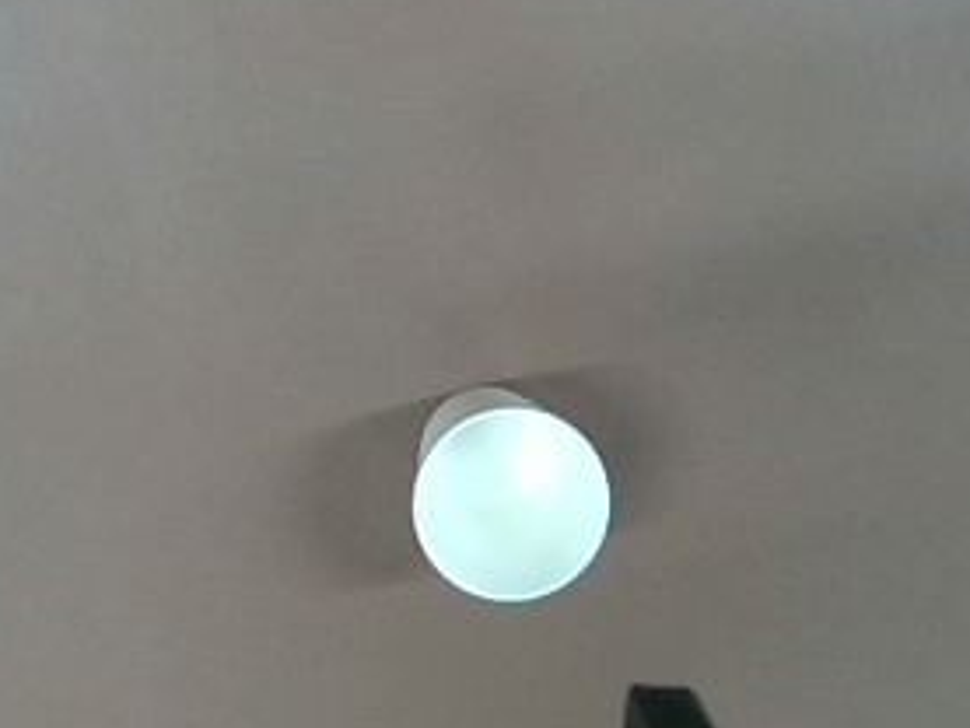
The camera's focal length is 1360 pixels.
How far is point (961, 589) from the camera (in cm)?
61.6
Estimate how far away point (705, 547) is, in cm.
61.5
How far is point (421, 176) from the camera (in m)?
0.59
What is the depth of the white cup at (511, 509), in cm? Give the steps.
Actual size ≈ 8.0 cm
Endpoints: (511, 393), (511, 600)
Size in pixels = 600 - 393 = 207 px
Distance = focal length · actual size / size in pixels = 1360 · 8.0 / 207 = 52.6 cm
